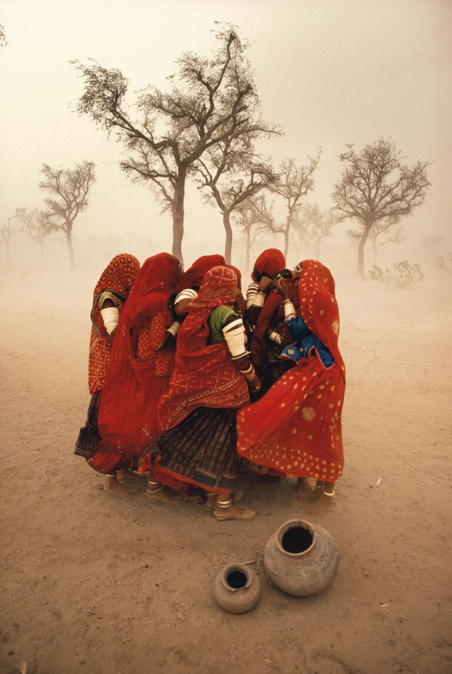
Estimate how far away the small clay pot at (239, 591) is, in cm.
214.6
